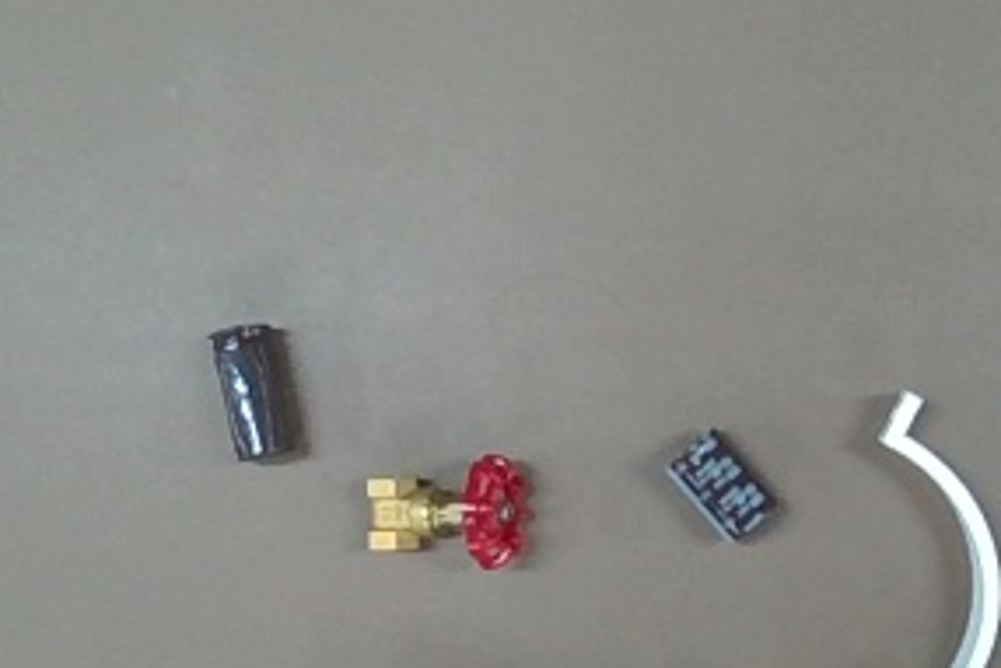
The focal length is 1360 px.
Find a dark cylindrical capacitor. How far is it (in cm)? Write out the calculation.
Position in the image: (250, 354)
Opposite edges: (244, 328), (268, 459)
Size in pixels = √((268 - 244)² + (459 - 328)²) = 133 px
True size ≈ 6.1 cm
Distance from the camera = focal length × true size / size in pixels = 1360 × 6.1 / 133 = 62.4 cm
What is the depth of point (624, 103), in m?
0.626
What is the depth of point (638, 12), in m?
0.622
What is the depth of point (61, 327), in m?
0.657
